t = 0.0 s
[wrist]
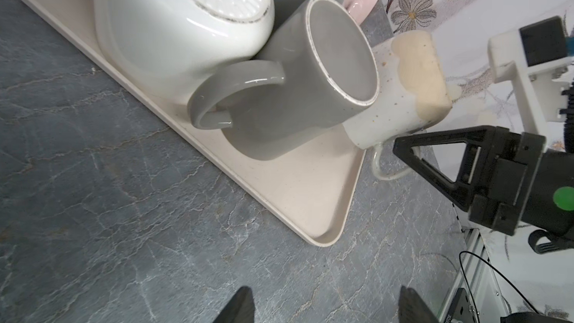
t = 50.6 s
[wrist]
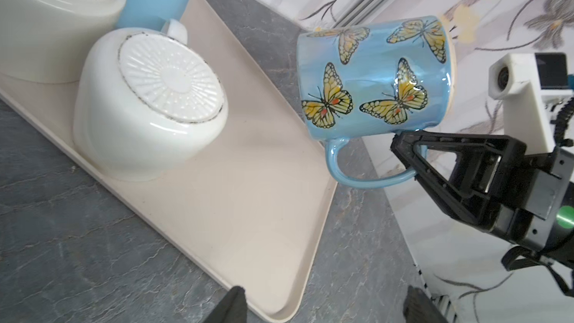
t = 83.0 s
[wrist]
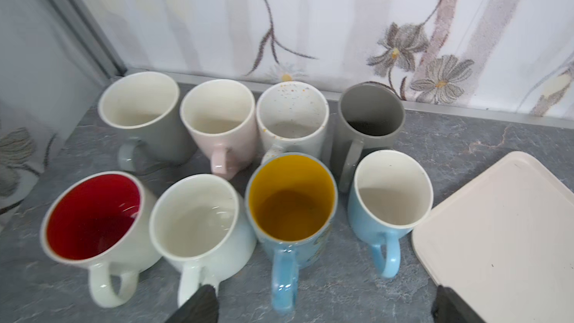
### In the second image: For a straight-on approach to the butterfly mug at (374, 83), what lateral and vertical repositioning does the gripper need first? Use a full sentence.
The planar move that aligns the end effector with the butterfly mug at (374, 83) is 0.035 m right and 0.046 m up.

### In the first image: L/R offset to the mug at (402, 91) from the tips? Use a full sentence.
To be in line with the mug at (402, 91), the fingertips should slide 0.066 m right.

